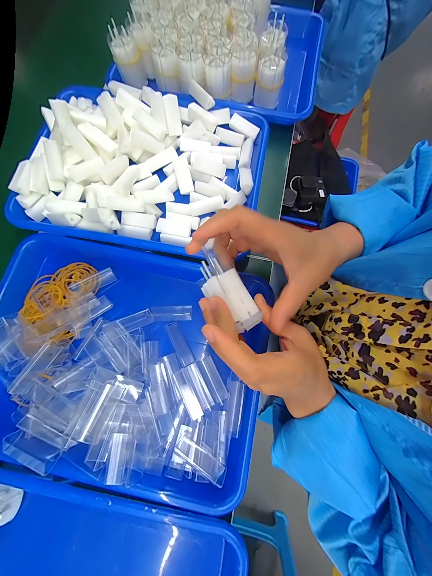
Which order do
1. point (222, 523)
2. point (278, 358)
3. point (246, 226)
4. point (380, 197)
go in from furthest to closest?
point (380, 197), point (222, 523), point (246, 226), point (278, 358)

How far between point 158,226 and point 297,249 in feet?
0.621

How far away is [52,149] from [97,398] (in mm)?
319

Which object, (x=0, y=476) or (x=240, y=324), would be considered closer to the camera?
(x=240, y=324)

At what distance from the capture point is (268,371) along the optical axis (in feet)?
0.444

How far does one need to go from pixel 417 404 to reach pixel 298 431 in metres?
0.101

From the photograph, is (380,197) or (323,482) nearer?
(323,482)

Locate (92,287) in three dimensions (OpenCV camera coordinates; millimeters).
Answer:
(-162, 0, 279)

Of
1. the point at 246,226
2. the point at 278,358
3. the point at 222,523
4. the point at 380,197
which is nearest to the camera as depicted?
the point at 278,358

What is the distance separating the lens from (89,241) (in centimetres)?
27.6

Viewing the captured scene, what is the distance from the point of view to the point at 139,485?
20.8 cm

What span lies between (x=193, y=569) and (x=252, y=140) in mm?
533

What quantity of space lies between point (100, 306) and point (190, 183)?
0.208 m

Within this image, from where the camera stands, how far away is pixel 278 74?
30.2 cm

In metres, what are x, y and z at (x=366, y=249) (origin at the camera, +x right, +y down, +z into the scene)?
(0.162, -0.041, 0.228)

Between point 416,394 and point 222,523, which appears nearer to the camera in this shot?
point 416,394

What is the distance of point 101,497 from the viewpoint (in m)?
0.203

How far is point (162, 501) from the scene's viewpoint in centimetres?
20.4

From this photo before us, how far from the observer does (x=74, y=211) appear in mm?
282

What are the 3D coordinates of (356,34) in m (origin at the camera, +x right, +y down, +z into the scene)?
(0.452, -0.813, 0.692)

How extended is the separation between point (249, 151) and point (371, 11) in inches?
31.84

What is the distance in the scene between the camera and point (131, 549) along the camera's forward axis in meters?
0.212

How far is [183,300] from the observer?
0.911 feet
